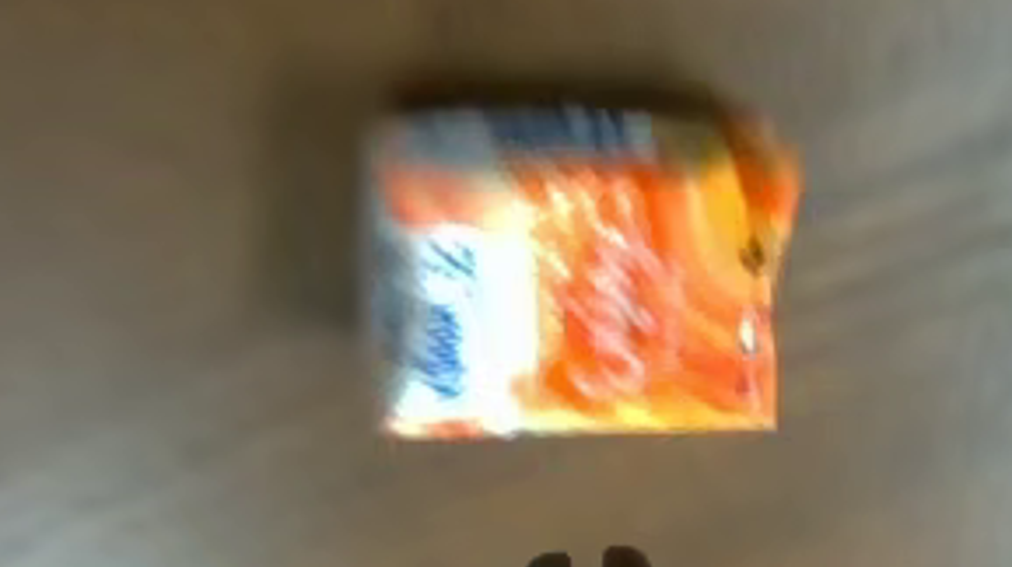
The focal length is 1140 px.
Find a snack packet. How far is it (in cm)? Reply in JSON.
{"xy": [576, 222], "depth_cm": 18.7}
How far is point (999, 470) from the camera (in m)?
0.261
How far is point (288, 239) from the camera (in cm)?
21.2
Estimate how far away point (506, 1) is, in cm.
19.9
